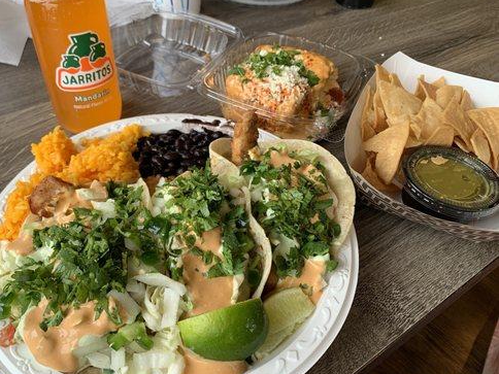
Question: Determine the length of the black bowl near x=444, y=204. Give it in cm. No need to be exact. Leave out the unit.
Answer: 7

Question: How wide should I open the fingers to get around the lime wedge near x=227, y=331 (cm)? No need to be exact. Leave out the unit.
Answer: 3

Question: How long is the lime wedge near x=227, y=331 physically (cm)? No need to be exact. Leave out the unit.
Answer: 5

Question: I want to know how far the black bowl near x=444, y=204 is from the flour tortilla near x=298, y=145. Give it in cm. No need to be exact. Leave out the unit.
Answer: 11

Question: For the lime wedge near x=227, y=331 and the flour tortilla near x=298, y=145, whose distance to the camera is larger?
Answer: flour tortilla

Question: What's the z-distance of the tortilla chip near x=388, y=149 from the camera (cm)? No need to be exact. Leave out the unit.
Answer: 51

